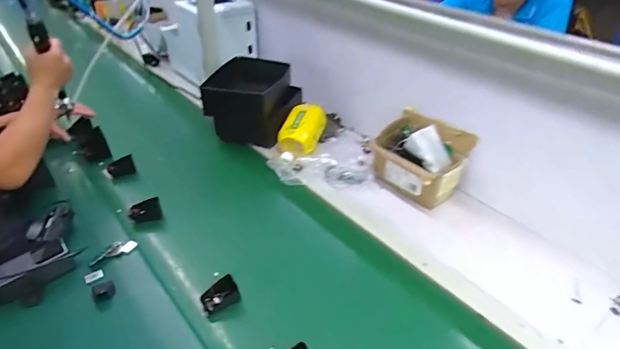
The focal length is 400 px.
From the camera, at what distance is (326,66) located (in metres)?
1.31

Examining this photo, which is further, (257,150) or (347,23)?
(347,23)

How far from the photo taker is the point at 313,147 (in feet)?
3.63

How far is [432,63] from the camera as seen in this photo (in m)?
1.21

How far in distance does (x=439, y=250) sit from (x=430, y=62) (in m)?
0.62

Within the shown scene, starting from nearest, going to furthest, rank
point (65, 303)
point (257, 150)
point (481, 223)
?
point (65, 303)
point (481, 223)
point (257, 150)

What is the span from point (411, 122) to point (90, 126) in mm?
927

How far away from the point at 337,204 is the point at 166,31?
1.04 metres

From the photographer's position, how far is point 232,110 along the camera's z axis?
1.12 meters

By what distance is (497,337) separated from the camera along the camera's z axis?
691 millimetres

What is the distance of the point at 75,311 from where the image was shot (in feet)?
2.39

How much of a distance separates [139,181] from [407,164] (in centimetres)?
70.7

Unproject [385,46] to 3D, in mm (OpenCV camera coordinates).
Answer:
(234, -396, 1246)

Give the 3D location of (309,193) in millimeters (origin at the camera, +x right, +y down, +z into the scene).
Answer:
(-2, 50, 1035)

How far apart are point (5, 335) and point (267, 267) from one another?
542 mm

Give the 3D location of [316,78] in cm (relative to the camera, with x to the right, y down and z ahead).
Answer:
(2.1, -31.3, 131.6)

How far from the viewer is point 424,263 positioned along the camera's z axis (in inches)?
32.44

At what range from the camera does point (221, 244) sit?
44.48 inches

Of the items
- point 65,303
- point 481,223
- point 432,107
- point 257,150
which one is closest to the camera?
point 65,303

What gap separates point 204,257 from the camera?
113.6 cm

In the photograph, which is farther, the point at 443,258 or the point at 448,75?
the point at 448,75

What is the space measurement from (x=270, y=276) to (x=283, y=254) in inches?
2.47
